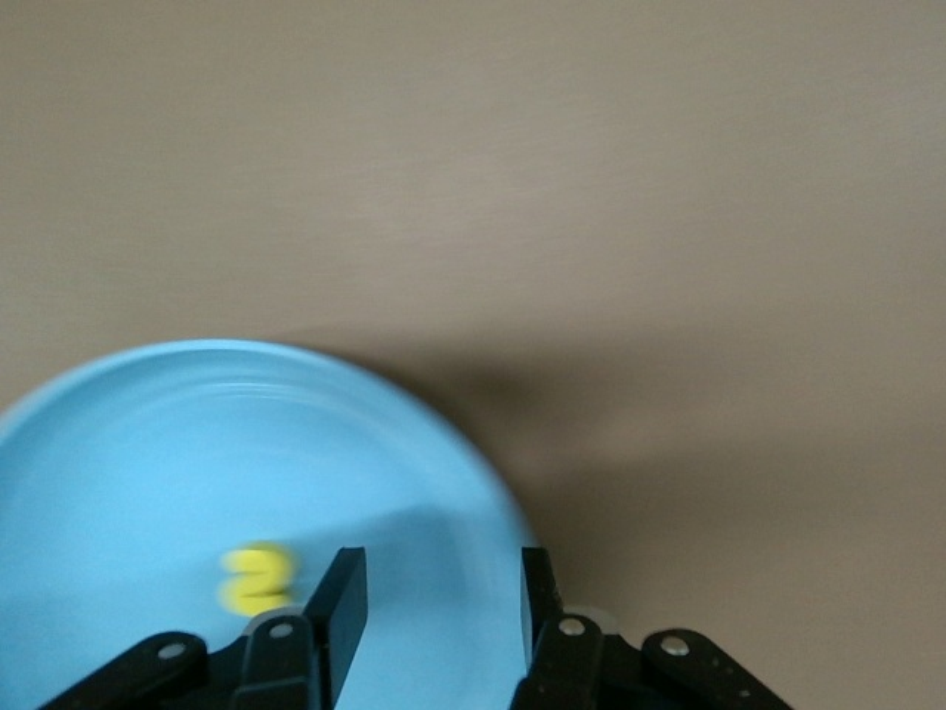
how far left or right do the fingers have to go to be in line with the blue plate at (178, 443)
Give it in cm.
Answer:
Estimate: 9 cm to the left.
My camera shows the blue plate at (178, 443); should I move up or down in this frame to point straight at it?
Answer:
Head up to aim at the blue plate at (178, 443).
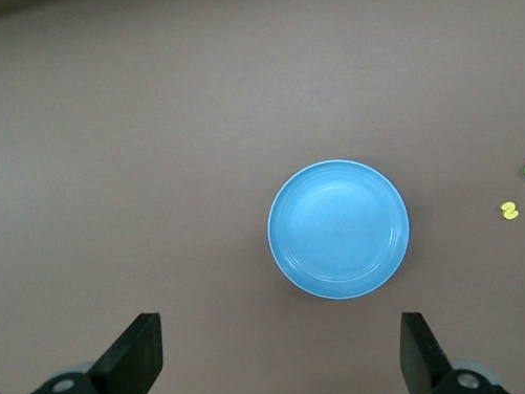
how far left or right do the fingers have to go to be in line with the blue plate at (340, 227)
Give it in cm.
Answer:
Estimate: 6 cm to the right.
